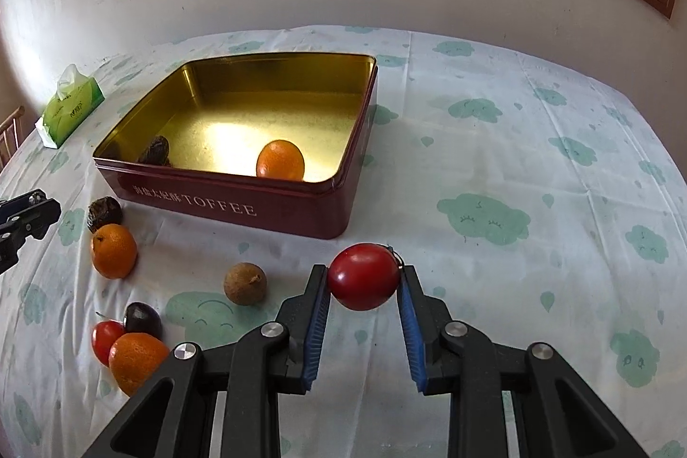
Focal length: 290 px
quick check: the small brown fruit at pixel (244, 285) or the red tomato at pixel (363, 275) closer to cam?
Answer:
the red tomato
Width of the red tomato at pixel (363, 275) please. Use centimeters.
Answer:
2.8 centimetres
Checking: how far is the orange at pixel (281, 161) from the small brown fruit at pixel (244, 285)? Use centimeters.
Answer:
8.7 centimetres
